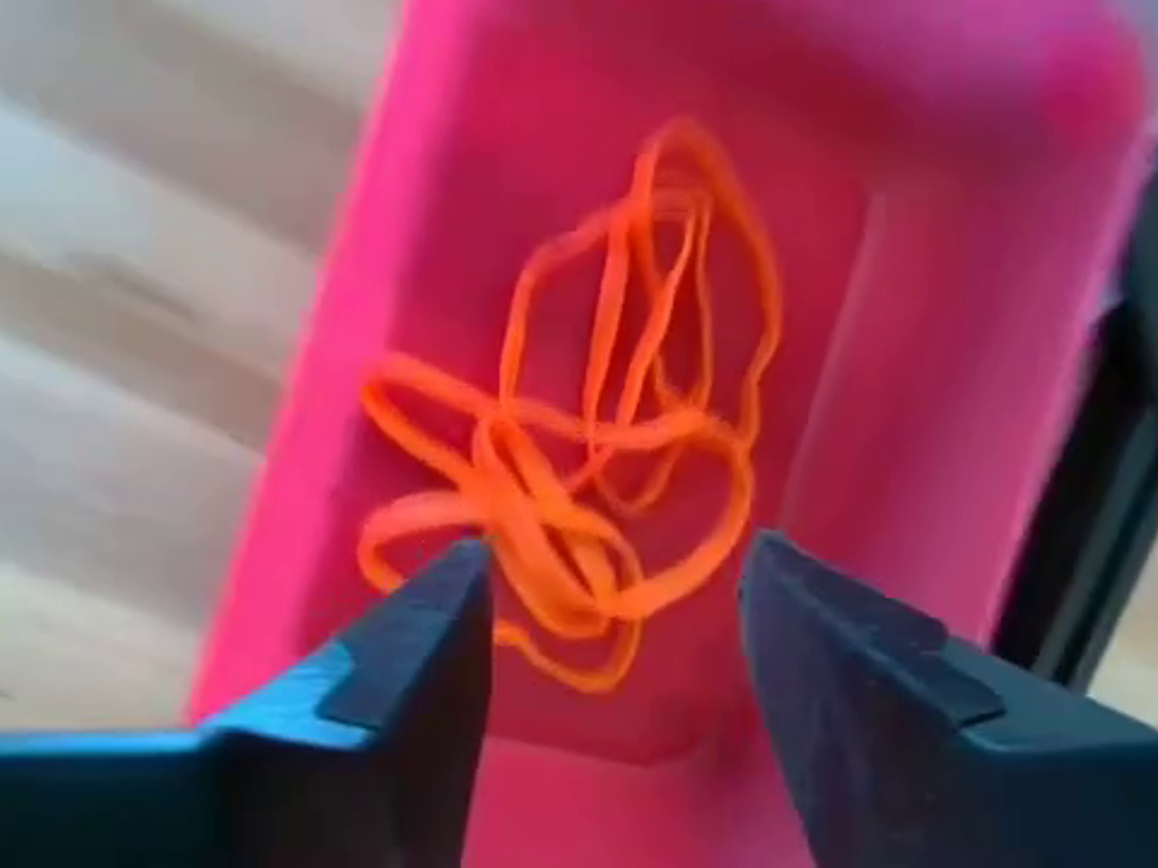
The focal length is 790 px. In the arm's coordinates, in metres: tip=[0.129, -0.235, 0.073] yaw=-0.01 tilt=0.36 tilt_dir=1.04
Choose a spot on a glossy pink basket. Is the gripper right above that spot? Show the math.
Glossy pink basket: at (927, 124)
Where the gripper would land: (541, 502)
Error right in the picture ≈ 0.084 m
Error up in the picture ≈ 0.086 m
Picture right, in the arm's axes = (cos(yaw), sin(yaw)) = (cos(-0.01), sin(-0.01)) = (1.000, -0.010)
Picture up, in the arm's axes = (-sin(yaw), cos(yaw)) = (0.010, 1.000)
Move = error right · picture right + error up · picture up = 0.084 · (1.000, -0.010) + 0.086 · (0.010, 1.000) = (0.085, 0.085) m
Target = tip + move = (0.129, -0.235) + (0.085, 0.085) = (0.214, -0.150) m
Distance to move = √(0.085² + 0.085²) = 0.120 m
Lined up (within 0.02 m)? 0.120 ≥ 0.02, so no
